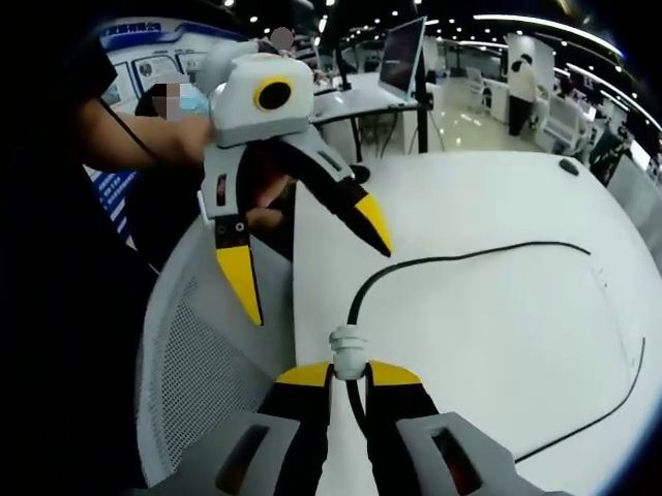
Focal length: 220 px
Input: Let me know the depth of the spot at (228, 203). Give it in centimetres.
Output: approximately 12.5 centimetres
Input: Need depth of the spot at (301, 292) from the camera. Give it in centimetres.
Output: approximately 32.3 centimetres
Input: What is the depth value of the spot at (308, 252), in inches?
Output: approximately 14.6 inches
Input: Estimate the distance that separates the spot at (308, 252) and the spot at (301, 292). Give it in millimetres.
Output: approximately 78 millimetres
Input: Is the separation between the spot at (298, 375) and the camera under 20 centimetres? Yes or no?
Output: yes
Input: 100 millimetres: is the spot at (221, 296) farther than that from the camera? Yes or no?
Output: yes
